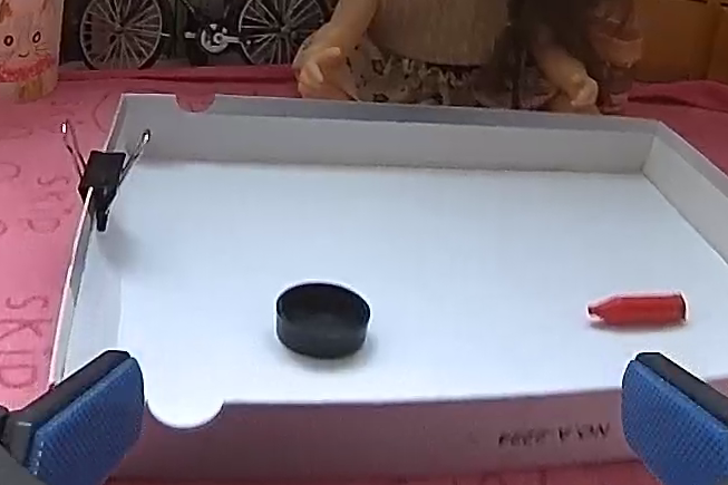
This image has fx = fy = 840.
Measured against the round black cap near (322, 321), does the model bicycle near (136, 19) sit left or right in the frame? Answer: left
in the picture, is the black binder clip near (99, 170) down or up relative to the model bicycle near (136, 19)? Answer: down
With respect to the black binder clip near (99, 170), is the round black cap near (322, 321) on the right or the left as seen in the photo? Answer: right
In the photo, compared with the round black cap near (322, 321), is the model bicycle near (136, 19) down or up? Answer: up
